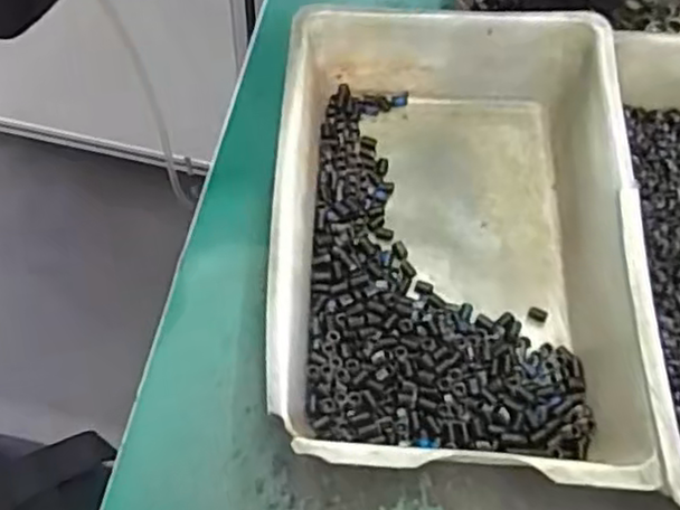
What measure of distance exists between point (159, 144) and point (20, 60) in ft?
0.706

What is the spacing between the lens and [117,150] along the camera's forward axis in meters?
1.113

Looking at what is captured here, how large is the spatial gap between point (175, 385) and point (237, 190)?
9.9 cm

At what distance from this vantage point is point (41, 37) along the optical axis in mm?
919

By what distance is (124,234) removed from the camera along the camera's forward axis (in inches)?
43.42

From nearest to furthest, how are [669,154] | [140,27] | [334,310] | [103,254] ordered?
1. [334,310]
2. [669,154]
3. [140,27]
4. [103,254]

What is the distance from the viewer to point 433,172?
0.376 m

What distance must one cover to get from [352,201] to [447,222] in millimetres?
46

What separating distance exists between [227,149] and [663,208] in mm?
203

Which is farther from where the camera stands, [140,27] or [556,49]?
[140,27]

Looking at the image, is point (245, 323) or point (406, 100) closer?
point (245, 323)

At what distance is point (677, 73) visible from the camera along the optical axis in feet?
1.184

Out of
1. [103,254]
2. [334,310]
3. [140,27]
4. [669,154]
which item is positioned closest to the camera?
[334,310]

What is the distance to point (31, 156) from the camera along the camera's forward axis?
1124mm

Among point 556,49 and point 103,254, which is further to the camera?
point 103,254

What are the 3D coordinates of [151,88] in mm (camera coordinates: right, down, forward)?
(-247, -218, 1000)

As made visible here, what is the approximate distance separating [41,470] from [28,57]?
67.9cm

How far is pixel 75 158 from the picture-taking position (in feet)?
3.704

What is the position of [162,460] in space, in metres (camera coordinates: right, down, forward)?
(-0.073, 0.085, 0.316)

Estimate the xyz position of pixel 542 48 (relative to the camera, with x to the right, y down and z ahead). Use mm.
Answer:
(92, -94, 360)

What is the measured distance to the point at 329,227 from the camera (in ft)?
1.137

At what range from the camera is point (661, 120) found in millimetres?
375

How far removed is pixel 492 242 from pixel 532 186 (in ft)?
0.120
